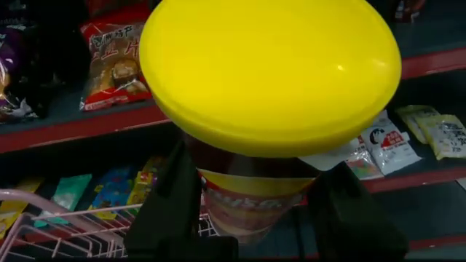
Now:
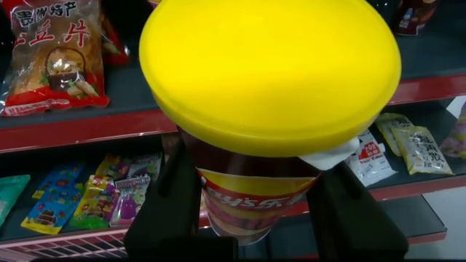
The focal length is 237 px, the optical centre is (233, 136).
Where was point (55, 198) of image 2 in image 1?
[112, 191]
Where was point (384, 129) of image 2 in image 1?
[407, 119]
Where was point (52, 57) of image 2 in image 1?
[116, 66]
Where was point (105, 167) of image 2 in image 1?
[149, 166]
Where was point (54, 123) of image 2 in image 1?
[118, 112]
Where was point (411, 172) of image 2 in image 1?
[438, 158]
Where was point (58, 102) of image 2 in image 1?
[120, 99]
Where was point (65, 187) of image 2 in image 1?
[119, 182]
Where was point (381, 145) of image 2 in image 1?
[405, 133]
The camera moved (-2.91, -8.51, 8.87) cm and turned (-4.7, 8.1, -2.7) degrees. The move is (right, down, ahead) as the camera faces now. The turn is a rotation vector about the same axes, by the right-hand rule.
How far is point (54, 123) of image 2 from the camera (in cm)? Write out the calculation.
Match in image 1: (118, 112)
Lens distortion: small
With the camera's turn undone = (118, 112) rotated by (4.7, -8.1, 2.7) degrees = (73, 82)
Shift in y = 82 - 123 = -41 px
Pixels from centre = 82 - 136 = -54 px
Depth = (focal length × move down - pixels from centre × move ahead) / shift = (237 × (-8.51) - (-54) × 8.87) / (-41) = (-2016.87 - (-478.98)) / (-41) = -1537.89 / (-41) = 37.5 cm
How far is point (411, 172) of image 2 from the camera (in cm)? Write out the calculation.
Match in image 1: (438, 158)
Lens distortion: small
With the camera's turn undone = (438, 158) rotated by (4.7, -8.1, 2.7) degrees = (384, 145)
Shift in x = 384 - 411 = -27 px
Pixels from centre = 384 - 233 = 151 px
Depth = (focal length × move right - pixels from centre × move ahead) / shift = (237 × (-2.91) - 151 × 8.87) / (-27) = (-689.67 - 1339.37) / (-27) = -2029.04 / (-27) = 75.1 cm
